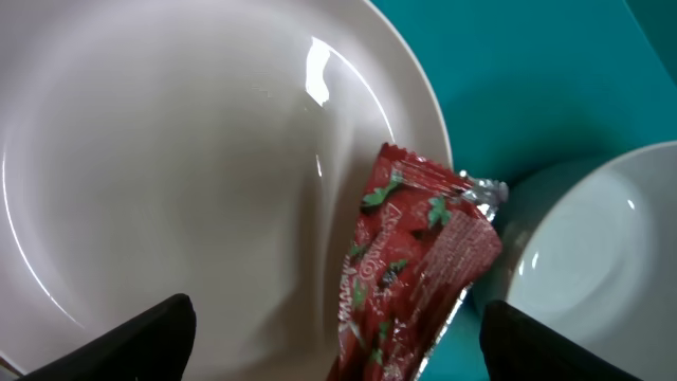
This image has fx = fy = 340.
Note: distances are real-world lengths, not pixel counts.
- Please determine how far apart pixel [295, 184] and pixel [74, 275] are.
- ~9.6 cm
- Checking: how far is pixel [286, 151] from my camera right now?
- Roughly 14.3 cm.
- quick q: pixel [158, 192] farther from cam than pixel [634, 288]?
- no
